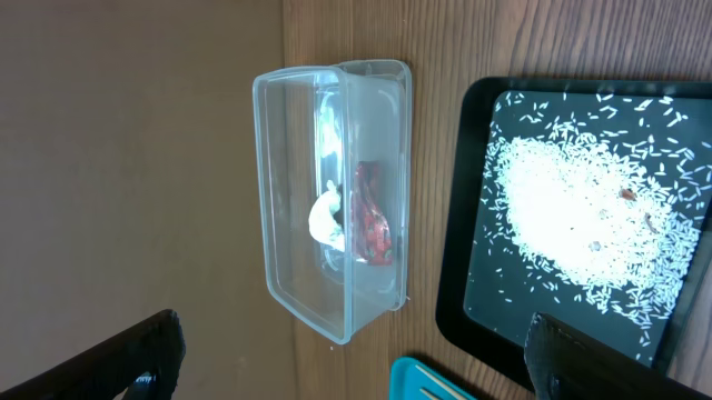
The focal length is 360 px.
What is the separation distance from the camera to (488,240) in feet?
1.231

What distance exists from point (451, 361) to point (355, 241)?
0.650ft

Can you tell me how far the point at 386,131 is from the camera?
41.8 cm

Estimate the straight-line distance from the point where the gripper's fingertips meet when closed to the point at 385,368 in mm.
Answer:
499

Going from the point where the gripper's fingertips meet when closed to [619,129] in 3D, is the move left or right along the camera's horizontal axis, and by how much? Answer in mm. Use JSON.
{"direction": "right", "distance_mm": 204}

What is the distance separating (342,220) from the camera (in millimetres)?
509

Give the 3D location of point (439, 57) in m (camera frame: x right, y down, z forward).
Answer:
(0.092, -0.150, 0.381)

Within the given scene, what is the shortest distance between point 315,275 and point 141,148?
30.8cm

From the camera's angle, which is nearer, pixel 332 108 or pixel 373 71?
pixel 373 71

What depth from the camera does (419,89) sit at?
1.338ft

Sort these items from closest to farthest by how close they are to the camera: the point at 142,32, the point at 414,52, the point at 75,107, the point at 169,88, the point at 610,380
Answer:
the point at 610,380, the point at 414,52, the point at 75,107, the point at 142,32, the point at 169,88

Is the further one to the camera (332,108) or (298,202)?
(298,202)

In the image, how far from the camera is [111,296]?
0.497 m

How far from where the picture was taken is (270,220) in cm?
52.2

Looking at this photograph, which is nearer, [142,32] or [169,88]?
[142,32]

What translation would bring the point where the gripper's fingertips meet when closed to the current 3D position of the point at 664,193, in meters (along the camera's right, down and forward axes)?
(0.227, -0.038, 0.166)

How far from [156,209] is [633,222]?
1.818 feet

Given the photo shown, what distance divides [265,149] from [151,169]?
0.534 ft

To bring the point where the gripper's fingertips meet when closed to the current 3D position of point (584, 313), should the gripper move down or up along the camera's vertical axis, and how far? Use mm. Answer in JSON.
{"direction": "down", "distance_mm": 68}

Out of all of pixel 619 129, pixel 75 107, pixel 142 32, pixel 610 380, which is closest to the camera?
pixel 610 380

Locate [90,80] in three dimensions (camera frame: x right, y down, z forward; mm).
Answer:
(-321, -144, 438)

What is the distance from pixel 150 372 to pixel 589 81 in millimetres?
332

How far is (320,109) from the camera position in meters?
0.505

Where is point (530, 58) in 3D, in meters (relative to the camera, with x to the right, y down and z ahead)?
(0.156, -0.123, 0.315)

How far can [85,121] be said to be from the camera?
1.448 feet

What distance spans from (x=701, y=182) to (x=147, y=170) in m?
0.582

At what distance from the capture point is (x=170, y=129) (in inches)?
20.05
